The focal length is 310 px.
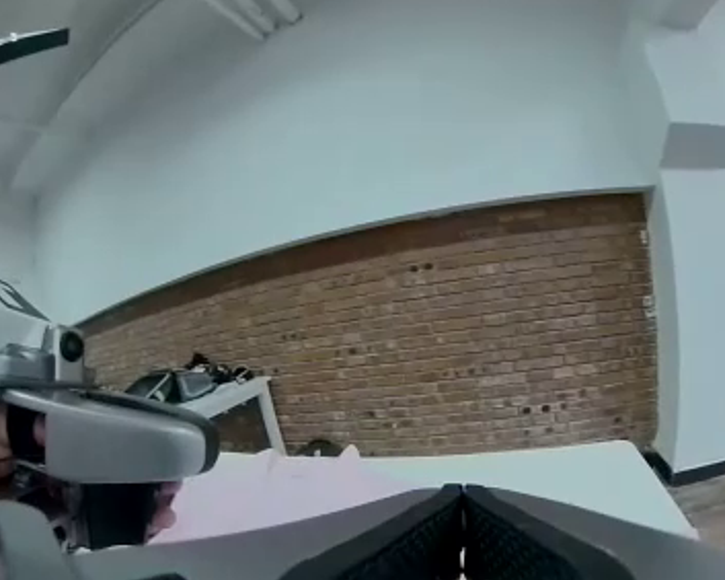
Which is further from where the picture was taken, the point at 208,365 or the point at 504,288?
the point at 208,365

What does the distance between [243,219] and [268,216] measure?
0.550 feet

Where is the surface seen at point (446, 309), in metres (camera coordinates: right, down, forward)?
(0.388, 0.088, 1.414)

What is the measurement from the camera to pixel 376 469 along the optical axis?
1.567 feet

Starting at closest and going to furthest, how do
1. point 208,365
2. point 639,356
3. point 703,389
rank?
point 703,389, point 639,356, point 208,365

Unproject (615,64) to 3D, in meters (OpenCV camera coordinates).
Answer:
(1.050, -1.123, 0.987)

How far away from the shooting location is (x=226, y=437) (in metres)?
1.98

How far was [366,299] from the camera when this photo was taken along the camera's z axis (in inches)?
61.99

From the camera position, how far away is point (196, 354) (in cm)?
205.4

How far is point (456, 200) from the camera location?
128.5 cm

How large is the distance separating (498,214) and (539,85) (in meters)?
0.64

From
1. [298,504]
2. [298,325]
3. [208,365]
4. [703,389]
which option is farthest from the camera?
[208,365]

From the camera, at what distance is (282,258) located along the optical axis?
1774 mm

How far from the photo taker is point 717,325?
2.393 ft

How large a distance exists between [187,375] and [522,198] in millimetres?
1757

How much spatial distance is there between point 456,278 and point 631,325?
87.1cm

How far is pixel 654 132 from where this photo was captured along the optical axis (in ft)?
2.77

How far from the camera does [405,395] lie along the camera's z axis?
4.897ft

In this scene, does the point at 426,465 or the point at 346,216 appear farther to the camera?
the point at 346,216

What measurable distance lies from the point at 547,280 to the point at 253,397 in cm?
171.2

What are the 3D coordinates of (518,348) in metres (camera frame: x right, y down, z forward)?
(0.706, 0.262, 1.274)

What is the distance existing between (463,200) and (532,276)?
466 millimetres
